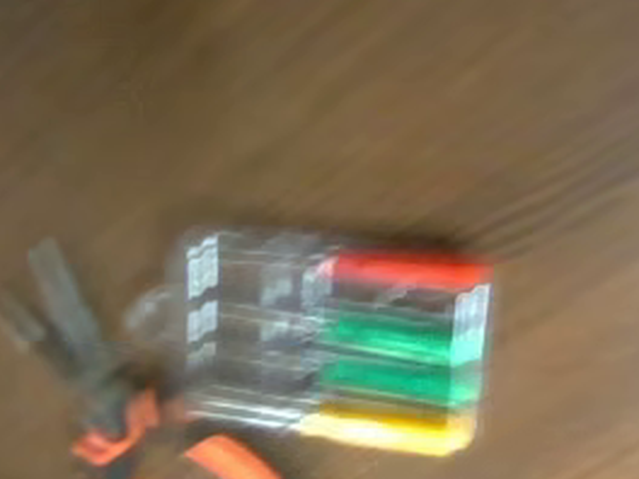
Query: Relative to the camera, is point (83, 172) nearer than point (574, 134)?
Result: no
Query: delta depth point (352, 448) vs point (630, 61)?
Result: 5.4 cm
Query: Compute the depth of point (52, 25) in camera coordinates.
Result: 30.7 cm
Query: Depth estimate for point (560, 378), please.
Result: 27.8 cm
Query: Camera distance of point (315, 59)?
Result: 28.1 cm
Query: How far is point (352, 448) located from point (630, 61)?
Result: 17.4 cm
